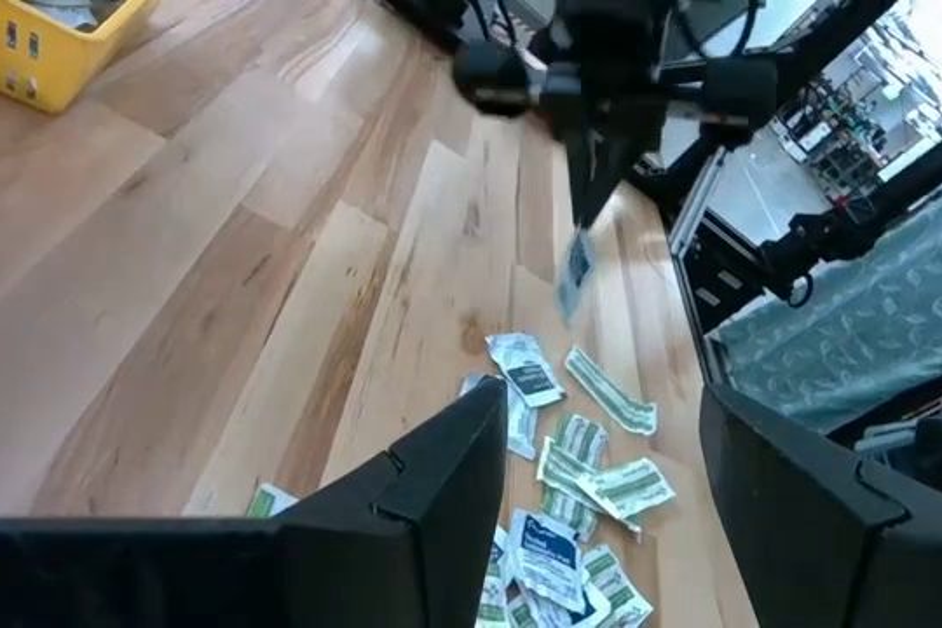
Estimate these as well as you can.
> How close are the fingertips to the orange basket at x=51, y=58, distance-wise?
Approximately 29.0 centimetres.
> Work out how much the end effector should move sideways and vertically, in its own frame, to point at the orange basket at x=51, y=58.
22.5 centimetres left / 7.8 centimetres up.
